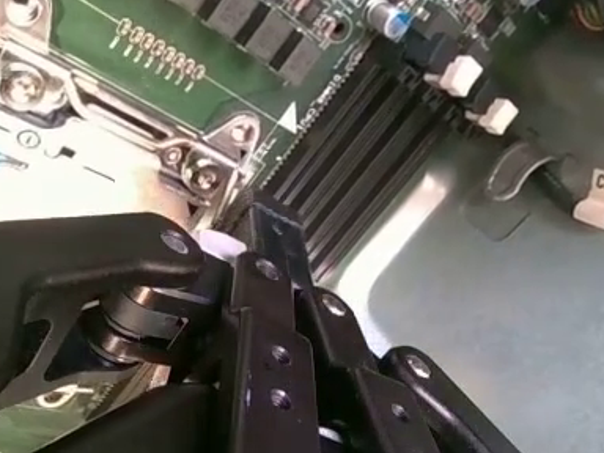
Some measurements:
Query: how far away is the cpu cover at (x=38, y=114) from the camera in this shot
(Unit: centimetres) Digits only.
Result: 11.8
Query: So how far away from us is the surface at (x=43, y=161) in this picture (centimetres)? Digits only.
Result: 12.3
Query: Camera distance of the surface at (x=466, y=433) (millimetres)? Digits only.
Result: 105
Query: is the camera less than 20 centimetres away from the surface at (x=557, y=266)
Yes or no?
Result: Yes
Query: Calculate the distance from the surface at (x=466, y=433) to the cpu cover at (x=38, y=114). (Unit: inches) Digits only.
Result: 3.9
